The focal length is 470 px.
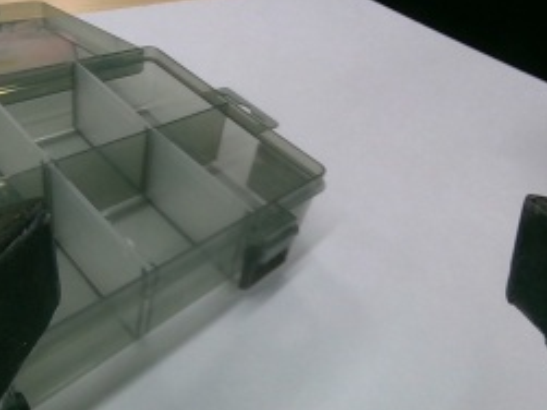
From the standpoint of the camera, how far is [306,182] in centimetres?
20.1

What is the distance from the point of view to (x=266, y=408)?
17.0 cm

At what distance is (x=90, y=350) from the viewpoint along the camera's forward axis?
0.484ft

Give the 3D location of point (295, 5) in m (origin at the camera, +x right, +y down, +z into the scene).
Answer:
(0.022, -0.206, 0.483)

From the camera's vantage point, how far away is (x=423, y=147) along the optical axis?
33.4cm

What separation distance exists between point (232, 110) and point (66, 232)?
0.335 feet

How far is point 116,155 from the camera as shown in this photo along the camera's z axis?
0.20 meters

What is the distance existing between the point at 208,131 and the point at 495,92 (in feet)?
1.04

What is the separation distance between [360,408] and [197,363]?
0.206 feet

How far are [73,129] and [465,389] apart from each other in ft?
0.73

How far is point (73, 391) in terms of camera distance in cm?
15.5

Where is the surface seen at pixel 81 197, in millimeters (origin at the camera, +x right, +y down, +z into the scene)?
(-68, -3, 162)

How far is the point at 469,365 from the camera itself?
209 mm

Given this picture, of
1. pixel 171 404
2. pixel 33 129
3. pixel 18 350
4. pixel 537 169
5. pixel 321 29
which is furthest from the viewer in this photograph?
pixel 321 29

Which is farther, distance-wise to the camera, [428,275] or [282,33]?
[282,33]

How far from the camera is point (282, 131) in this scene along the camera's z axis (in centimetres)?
30.2

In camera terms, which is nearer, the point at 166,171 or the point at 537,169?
the point at 166,171

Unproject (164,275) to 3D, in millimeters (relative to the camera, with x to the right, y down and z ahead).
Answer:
(-36, 23, 154)

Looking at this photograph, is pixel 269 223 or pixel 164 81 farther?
pixel 164 81

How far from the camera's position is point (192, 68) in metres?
0.33

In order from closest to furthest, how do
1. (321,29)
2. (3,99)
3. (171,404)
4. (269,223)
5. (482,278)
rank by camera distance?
(171,404), (269,223), (3,99), (482,278), (321,29)

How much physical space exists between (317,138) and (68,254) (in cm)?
17.5

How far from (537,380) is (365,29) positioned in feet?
1.21
